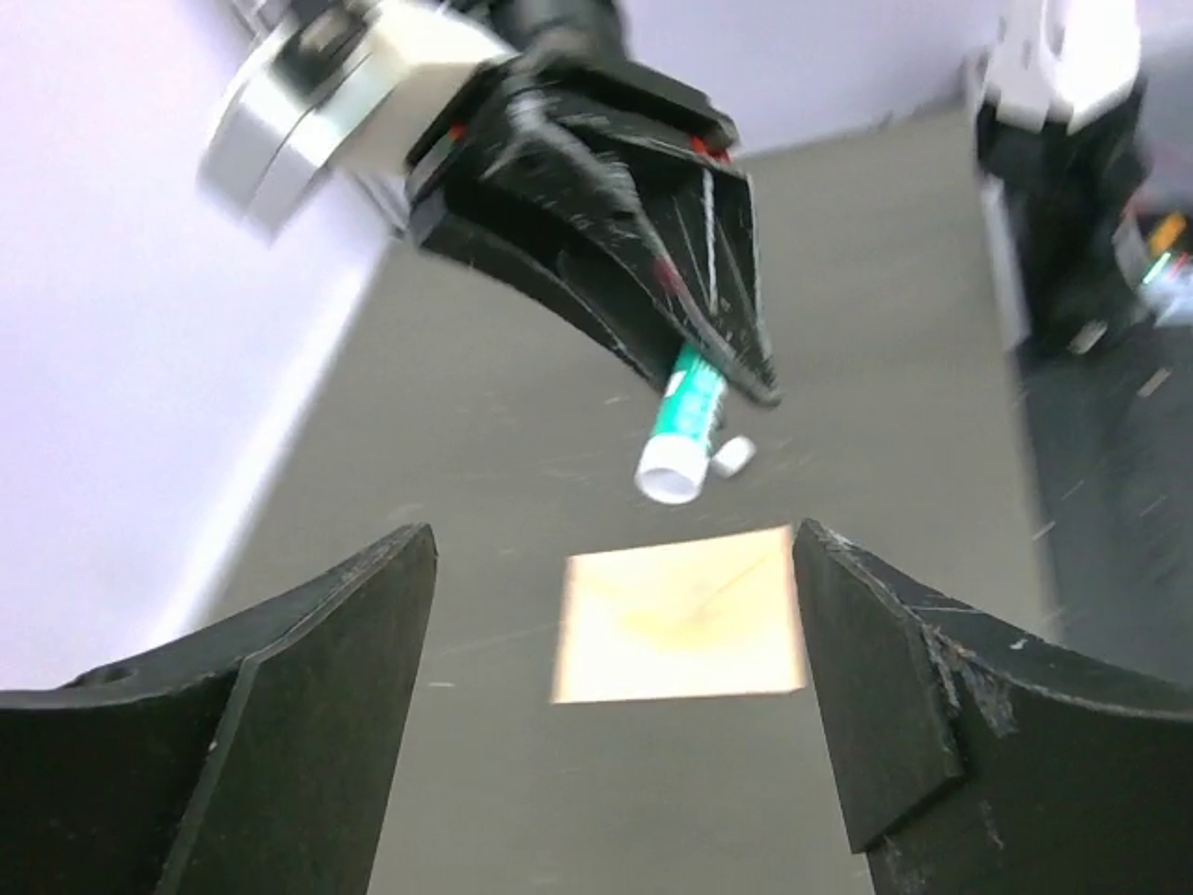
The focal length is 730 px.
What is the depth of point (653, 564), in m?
0.532
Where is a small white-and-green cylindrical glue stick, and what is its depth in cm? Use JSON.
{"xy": [673, 467], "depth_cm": 21.5}
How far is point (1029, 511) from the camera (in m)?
0.440
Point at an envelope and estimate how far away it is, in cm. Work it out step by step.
Pixel: (690, 619)
Endpoints: (667, 546), (681, 696)
Span in pixels = sqrt((681 - 667)**2 + (696 - 546)**2) = 151 px
Real span ~ 10.9 cm
Depth = focal length * real span / span in pixels = 730 * 10.9 / 151 = 52.7 cm
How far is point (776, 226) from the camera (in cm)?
69.1
